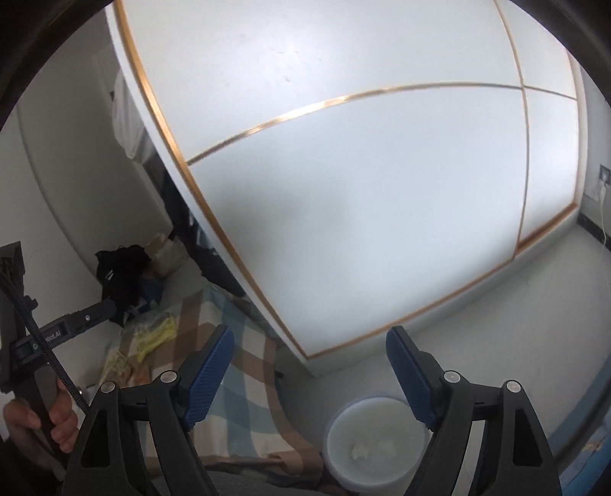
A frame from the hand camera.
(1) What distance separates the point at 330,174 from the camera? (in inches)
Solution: 13.9 in.
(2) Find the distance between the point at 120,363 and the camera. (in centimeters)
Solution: 39.5 cm.
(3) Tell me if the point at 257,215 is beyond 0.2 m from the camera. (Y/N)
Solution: Y.
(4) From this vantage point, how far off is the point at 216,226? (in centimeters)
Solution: 36.3 cm.
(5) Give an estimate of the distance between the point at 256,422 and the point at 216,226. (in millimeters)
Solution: 339 mm.
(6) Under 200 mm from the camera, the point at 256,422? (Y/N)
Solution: N.
